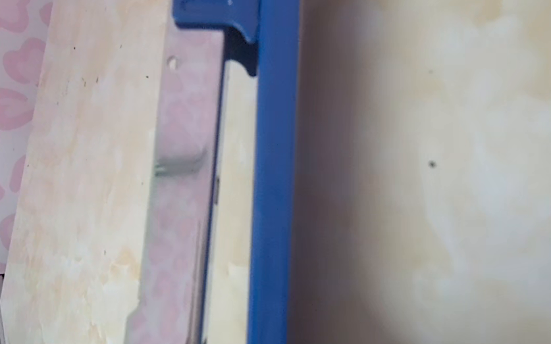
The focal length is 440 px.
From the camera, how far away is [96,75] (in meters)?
0.31

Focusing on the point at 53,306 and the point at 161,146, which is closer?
the point at 161,146

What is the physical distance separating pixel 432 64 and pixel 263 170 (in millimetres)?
40

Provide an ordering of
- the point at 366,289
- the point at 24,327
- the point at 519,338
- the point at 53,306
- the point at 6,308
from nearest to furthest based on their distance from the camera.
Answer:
1. the point at 519,338
2. the point at 366,289
3. the point at 53,306
4. the point at 24,327
5. the point at 6,308

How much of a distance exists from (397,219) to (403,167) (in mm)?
10

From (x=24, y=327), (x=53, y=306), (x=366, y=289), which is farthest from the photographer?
(x=24, y=327)

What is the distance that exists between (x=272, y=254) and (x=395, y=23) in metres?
0.06

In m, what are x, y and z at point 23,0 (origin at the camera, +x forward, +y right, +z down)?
(0.569, -0.331, -0.208)

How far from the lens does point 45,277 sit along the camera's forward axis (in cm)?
35.4

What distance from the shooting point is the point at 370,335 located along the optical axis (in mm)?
96

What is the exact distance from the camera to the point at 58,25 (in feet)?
1.52

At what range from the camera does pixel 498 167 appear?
0.263ft

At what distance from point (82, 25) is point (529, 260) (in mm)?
380

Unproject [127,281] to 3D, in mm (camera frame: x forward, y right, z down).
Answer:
(210, -73, 50)

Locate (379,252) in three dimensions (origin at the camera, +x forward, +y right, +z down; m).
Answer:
(0.097, 0.022, 0.017)

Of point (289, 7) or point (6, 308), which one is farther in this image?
point (6, 308)

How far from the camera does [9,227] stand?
614 millimetres

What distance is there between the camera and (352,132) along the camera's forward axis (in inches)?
4.24

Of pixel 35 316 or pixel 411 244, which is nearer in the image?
pixel 411 244

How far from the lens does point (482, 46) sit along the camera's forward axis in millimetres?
86

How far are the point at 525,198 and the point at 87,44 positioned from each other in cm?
34.1

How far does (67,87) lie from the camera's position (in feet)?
1.26

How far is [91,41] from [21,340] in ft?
0.87
